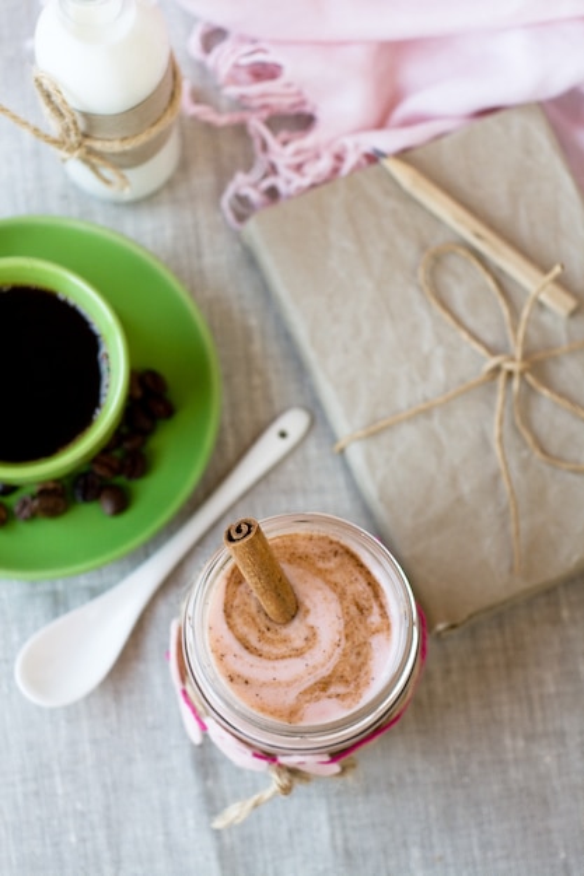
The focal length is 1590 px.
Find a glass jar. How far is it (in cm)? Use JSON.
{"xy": [284, 735], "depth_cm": 44.9}
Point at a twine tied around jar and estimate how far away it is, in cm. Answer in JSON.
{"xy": [270, 792], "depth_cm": 48.7}
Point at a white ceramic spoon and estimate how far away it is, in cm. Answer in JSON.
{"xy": [122, 606], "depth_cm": 53.8}
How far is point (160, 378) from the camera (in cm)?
53.8
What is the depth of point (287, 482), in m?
0.549
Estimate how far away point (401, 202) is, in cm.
54.4
